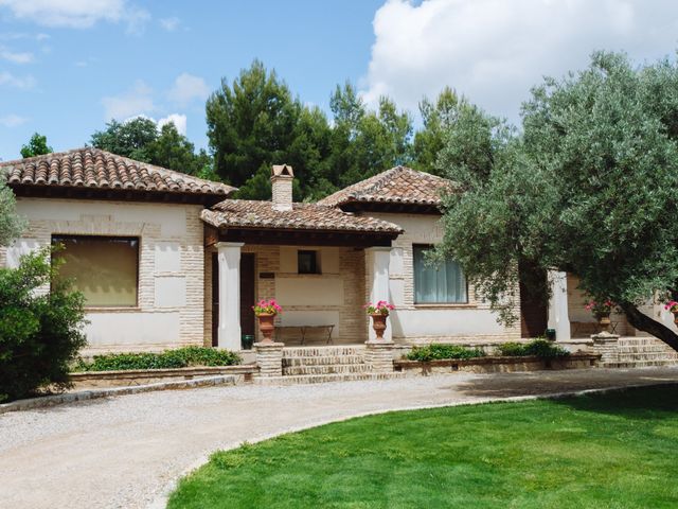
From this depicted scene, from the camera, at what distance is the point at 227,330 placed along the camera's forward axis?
1516 centimetres

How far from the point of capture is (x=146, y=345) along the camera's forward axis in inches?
606

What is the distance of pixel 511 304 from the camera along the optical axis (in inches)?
497

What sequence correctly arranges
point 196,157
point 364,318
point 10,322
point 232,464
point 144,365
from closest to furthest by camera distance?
point 232,464 → point 10,322 → point 144,365 → point 364,318 → point 196,157

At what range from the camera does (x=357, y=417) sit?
9.46 meters

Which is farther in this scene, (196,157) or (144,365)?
(196,157)

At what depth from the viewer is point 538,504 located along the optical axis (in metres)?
5.49

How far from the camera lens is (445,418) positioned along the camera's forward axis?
940 centimetres

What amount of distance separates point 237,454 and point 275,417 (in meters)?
2.79

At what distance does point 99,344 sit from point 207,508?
1077cm

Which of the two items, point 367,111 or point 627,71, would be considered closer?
point 627,71

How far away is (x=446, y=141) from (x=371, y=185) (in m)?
6.15

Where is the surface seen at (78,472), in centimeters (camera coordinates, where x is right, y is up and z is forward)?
(-252, -211, 649)

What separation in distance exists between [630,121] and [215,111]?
25.0 m

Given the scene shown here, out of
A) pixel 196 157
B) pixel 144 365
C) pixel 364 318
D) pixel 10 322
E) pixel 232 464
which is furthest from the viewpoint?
pixel 196 157

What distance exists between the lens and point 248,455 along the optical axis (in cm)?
702

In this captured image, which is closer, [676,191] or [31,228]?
[676,191]

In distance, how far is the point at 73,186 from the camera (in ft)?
47.6

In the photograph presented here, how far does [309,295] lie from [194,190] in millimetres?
4490

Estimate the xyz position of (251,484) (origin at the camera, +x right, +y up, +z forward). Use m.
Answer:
(-0.78, -2.04, 5.96)

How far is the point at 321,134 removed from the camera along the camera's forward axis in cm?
3397

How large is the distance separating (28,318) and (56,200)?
5546mm

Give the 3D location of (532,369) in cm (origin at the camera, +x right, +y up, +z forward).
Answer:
(481, -286, 1666)
